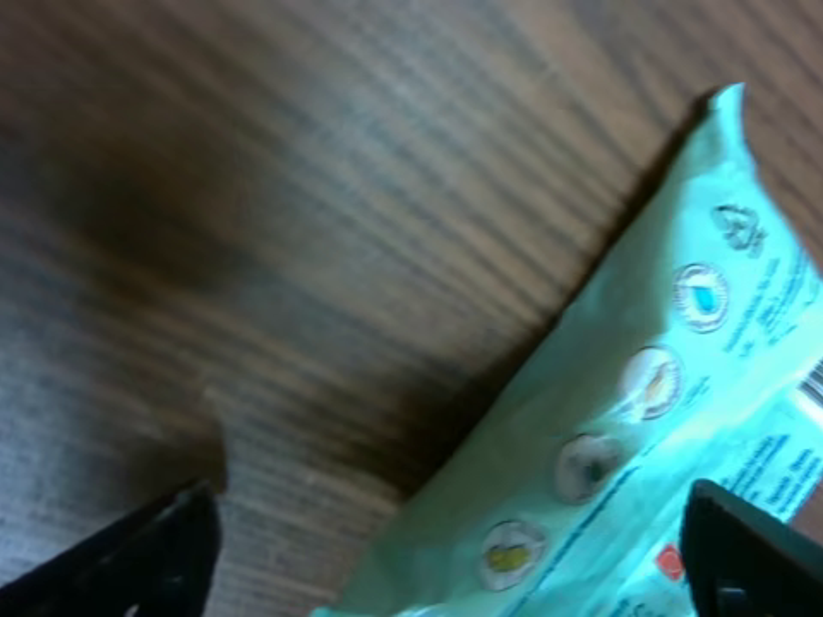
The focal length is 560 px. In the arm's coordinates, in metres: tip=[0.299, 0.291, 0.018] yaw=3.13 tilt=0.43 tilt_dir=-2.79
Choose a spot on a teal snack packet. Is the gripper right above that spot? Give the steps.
Teal snack packet: pixel (693, 377)
Where the gripper would land: (430, 486)
Gap right in the image ≈ 0.047 m
Gap up in the image ≈ 0.019 m
Image right, in the arm's axes = (cos(yaw), sin(yaw)) = (cos(3.13), sin(3.13)) = (-1.000, 0.012)
Image up, in the arm's axes = (-sin(yaw), cos(yaw)) = (-0.012, -1.000)
Move = gap right × image right + gap up × image up = 0.047 × (-1.000, 0.012) + 0.019 × (-0.012, -1.000) = (-0.047, -0.018) m
Goal = tip + move = (0.299, 0.291) + (-0.047, -0.018) = (0.252, 0.273) m
Distance to move = √((-0.047)² + (-0.018)²) = 0.050 m
Lined up (within 0.02 m)? 0.050 ≥ 0.02, so no
